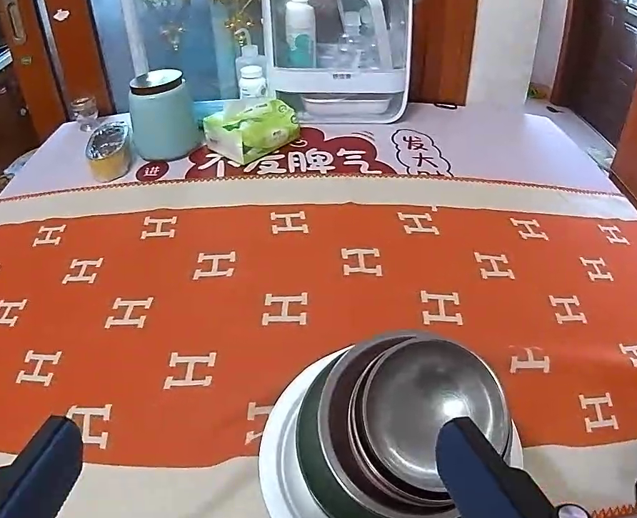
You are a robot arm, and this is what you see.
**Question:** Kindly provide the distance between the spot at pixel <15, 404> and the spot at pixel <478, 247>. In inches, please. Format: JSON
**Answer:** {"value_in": 22.7}

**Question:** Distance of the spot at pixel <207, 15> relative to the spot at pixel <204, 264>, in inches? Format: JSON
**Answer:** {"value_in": 22.9}

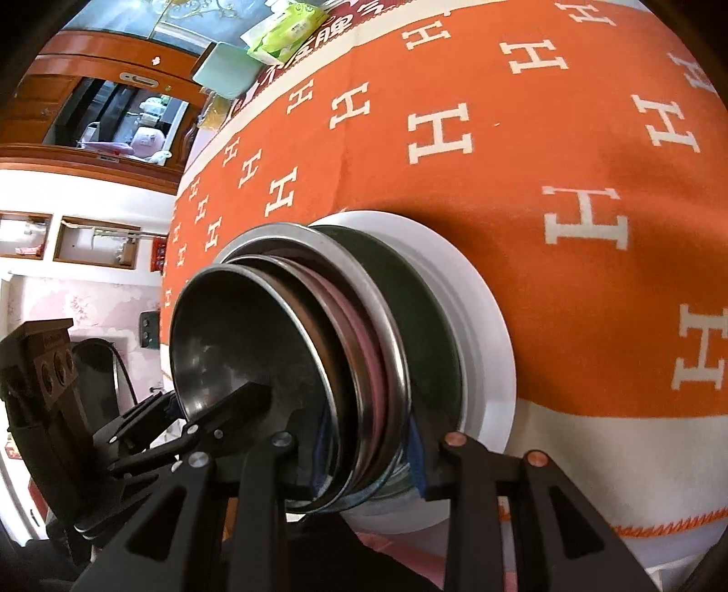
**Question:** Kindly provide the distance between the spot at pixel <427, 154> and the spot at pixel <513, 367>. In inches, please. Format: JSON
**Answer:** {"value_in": 5.6}

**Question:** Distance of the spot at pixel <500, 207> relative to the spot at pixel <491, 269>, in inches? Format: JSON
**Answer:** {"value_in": 1.4}

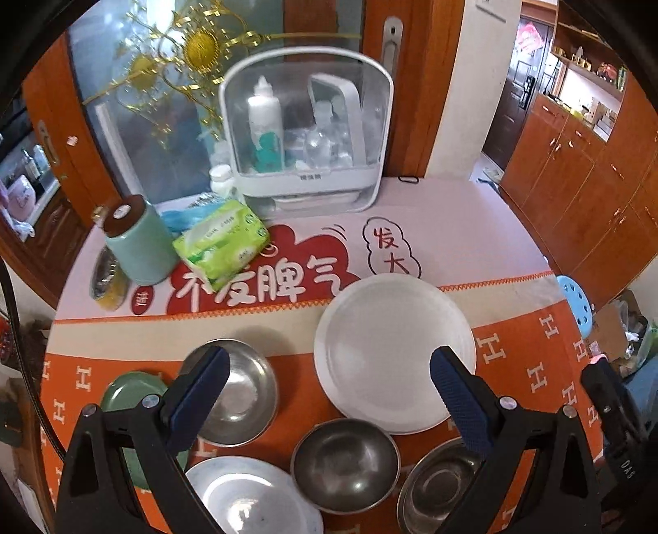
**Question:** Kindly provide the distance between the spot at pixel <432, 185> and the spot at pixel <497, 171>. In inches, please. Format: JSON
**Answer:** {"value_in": 91.8}

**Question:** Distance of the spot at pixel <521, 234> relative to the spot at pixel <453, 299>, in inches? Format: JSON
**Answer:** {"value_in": 12.6}

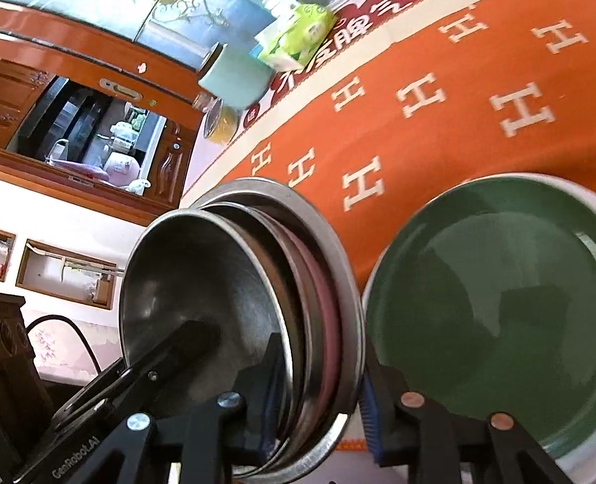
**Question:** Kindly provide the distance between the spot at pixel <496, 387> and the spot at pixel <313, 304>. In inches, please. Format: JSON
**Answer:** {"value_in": 5.8}

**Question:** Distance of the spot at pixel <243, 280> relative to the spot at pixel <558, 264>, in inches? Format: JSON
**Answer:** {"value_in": 7.2}

